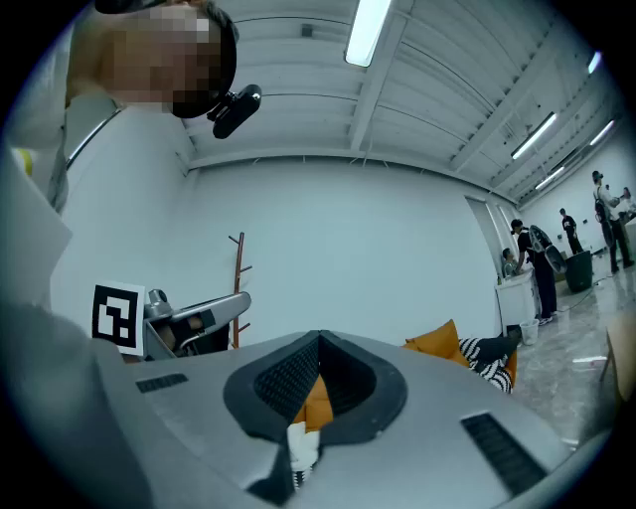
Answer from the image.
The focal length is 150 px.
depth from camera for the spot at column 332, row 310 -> approximately 1.09 m
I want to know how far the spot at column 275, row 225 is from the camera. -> approximately 1.27 m
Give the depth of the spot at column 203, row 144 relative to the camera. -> approximately 1.19 m
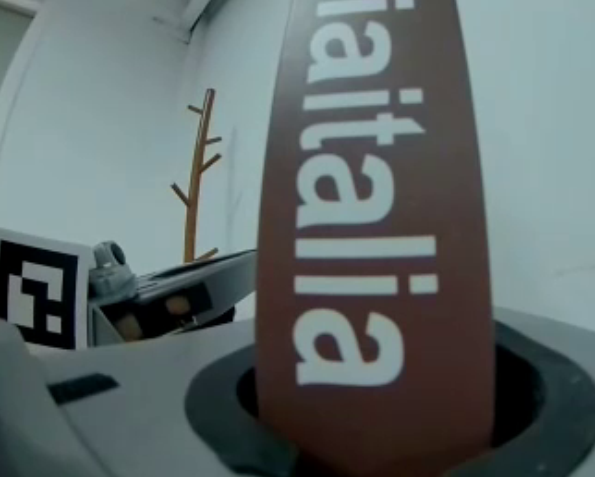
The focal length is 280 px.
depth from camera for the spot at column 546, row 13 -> approximately 0.23 m
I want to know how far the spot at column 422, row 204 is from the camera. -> approximately 0.06 m
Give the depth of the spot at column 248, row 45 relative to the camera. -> approximately 1.07 m
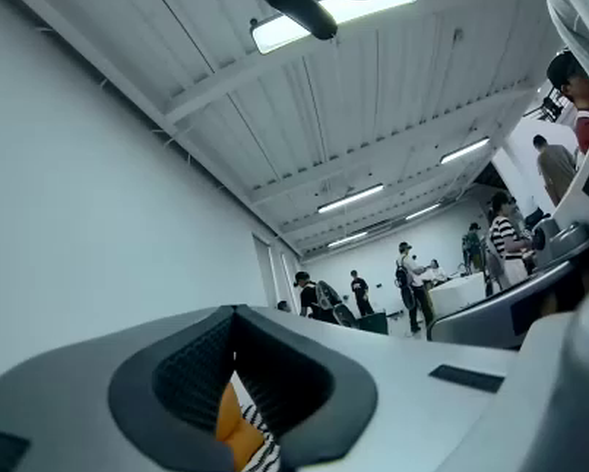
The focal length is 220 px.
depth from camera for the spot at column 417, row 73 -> approximately 1.97 m
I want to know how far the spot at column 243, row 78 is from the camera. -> approximately 1.31 m
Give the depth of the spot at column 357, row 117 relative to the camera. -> approximately 2.37 m
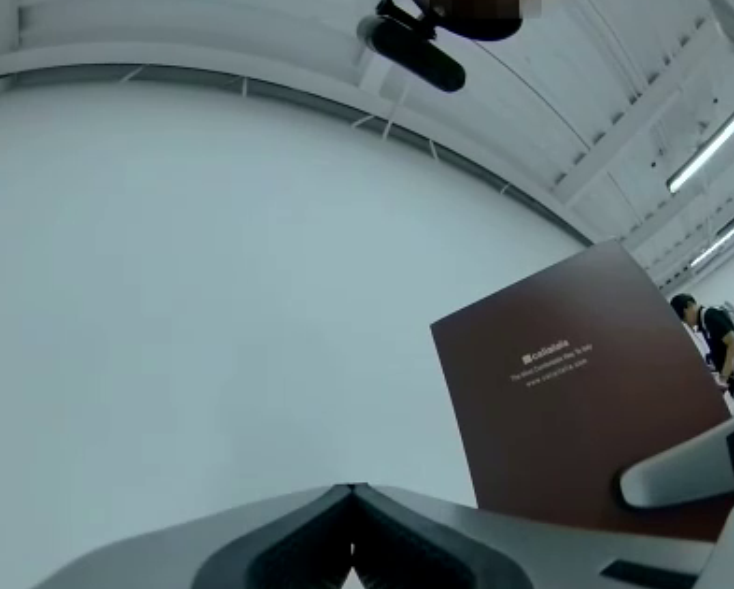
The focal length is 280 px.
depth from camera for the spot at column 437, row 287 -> approximately 0.80 m
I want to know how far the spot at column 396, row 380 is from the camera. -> approximately 0.53 m
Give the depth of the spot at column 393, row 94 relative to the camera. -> approximately 1.41 m
